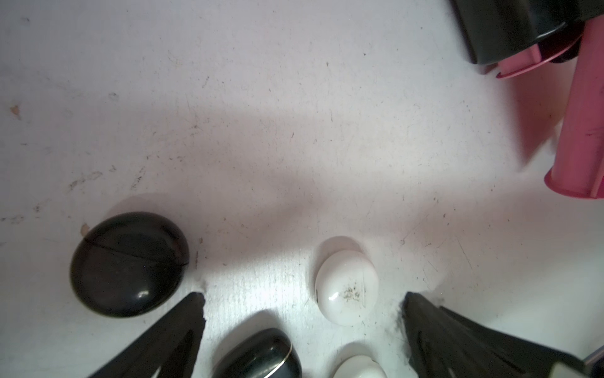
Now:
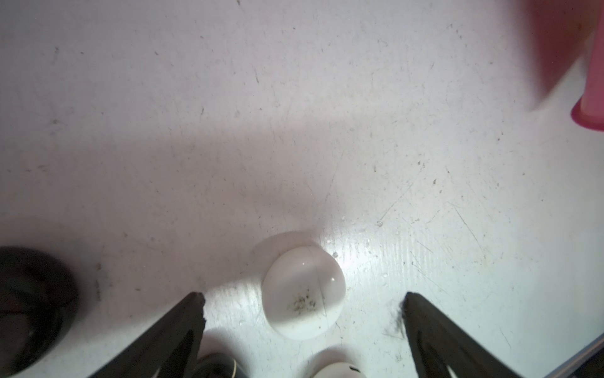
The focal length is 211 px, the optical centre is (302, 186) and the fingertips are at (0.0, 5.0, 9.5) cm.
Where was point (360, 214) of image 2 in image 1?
[389, 232]
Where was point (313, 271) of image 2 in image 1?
[360, 269]
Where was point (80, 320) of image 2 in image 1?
[184, 282]
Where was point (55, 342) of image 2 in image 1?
[174, 293]
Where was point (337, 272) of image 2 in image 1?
[374, 274]
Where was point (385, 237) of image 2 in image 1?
[405, 254]
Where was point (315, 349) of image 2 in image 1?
[344, 341]
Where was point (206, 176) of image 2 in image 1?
[287, 184]
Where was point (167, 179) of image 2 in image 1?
[260, 181]
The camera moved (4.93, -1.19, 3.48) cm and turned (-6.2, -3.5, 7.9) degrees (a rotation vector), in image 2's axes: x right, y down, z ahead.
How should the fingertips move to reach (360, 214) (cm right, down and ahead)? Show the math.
Match in image 1: (389, 232)
Lens distortion: small
Corrected for the turn = (389, 232) rotated by (6.2, 3.5, -7.9) degrees = (407, 196)
Shift in x = 407 - 360 = 47 px
Pixels from centre = 407 - 302 = 105 px
Depth = (focal length * move right - pixels from centre * move ahead) / shift = (211 * 4.93 - 105 * 3.48) / 47 = (1040.23 - 365.4) / 47 = 674.83 / 47 = 14.4 cm
Right of the camera = (x - centre x) * depth / focal length = (360 - 302) * 14.4 / 211 = 4.0 cm
Down from the camera = (y - centre y) * depth / focal length = (214 - 186) * 14.4 / 211 = 1.9 cm
Offset = (right, down, depth) - fingertips = (4.0, 1.9, 14.4) - (0.0, 5.0, 9.5) = (4.0, -3.1, 4.9) cm
Would closing now pinch that exact spot? no
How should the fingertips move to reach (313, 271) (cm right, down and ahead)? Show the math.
Match in image 1: (360, 269)
Lens distortion: small
Corrected for the turn = (360, 269) rotated by (6.2, 3.5, -7.9) degrees = (381, 236)
Shift in x = 381 - 313 = 68 px
Pixels from centre = 381 - 302 = 79 px
Depth = (focal length * move right - pixels from centre * move ahead) / shift = (211 * 4.93 - 79 * 3.48) / 68 = (1040.23 - 274.92) / 68 = 765.31 / 68 = 11.3 cm
Right of the camera ≈ 0.5 cm
Down from the camera ≈ 4.2 cm
Offset = (right, down, depth) - fingertips = (0.5, 4.2, 11.3) - (0.0, 5.0, 9.5) = (0.5, -0.8, 1.8) cm
Would closing now pinch that exact spot? no
